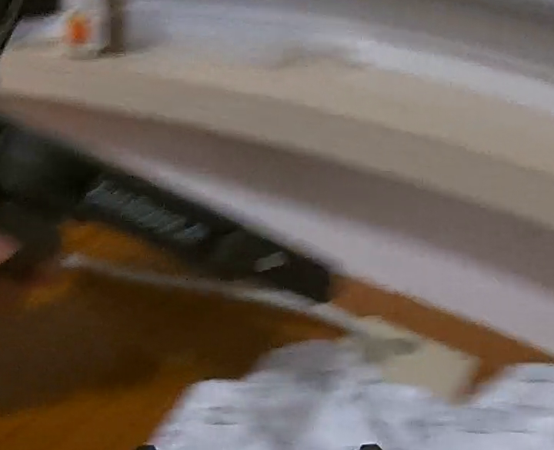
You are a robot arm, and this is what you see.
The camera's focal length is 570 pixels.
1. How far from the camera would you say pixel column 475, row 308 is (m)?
0.311 metres
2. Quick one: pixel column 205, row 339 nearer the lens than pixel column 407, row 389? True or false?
False
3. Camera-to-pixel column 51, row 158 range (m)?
0.165 metres
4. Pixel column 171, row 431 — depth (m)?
0.200 metres
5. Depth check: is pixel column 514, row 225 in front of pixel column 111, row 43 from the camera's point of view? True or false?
True
